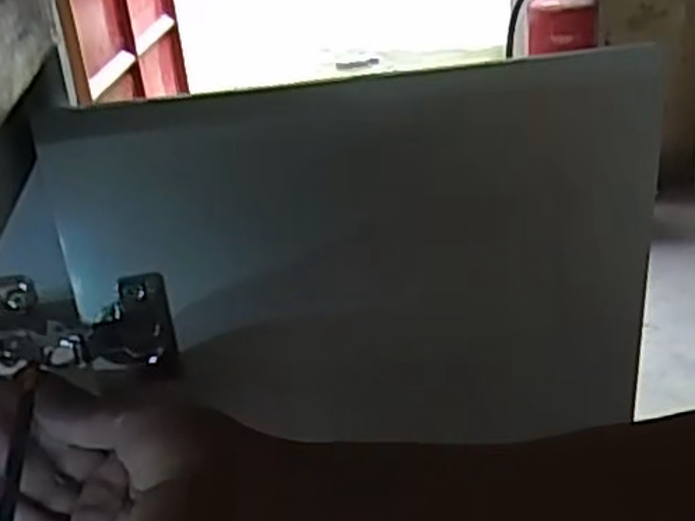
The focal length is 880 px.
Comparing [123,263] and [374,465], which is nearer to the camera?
[374,465]

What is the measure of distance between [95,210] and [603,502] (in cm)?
26.8

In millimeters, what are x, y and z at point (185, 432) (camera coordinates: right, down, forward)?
(-71, 76, 396)

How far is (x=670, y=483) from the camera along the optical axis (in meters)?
0.352

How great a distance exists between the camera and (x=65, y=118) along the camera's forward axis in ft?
1.373

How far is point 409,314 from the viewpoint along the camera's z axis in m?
0.481

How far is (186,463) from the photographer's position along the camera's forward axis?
0.384 metres

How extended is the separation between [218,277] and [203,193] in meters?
0.047

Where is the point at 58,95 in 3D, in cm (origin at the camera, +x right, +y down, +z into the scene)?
(-13.0, -7.4, 42.4)

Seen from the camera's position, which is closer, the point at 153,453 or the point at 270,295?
the point at 153,453

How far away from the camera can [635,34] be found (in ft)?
7.035

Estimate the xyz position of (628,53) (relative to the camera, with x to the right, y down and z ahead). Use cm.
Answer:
(15.1, -11.1, 46.5)

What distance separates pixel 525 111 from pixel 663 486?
0.652ft

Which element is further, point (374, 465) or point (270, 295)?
point (270, 295)

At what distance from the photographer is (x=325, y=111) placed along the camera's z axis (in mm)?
436

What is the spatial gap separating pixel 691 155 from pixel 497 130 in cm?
180.6

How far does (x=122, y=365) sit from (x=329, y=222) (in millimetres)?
130

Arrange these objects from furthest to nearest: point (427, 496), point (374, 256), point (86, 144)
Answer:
1. point (374, 256)
2. point (86, 144)
3. point (427, 496)

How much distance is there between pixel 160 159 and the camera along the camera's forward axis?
1.388ft

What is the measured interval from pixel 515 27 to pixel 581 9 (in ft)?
0.489

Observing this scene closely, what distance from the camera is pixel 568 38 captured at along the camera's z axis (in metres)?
1.907

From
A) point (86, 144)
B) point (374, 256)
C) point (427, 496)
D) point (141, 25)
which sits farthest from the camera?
point (141, 25)

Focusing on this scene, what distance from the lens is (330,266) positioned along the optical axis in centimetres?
46.1
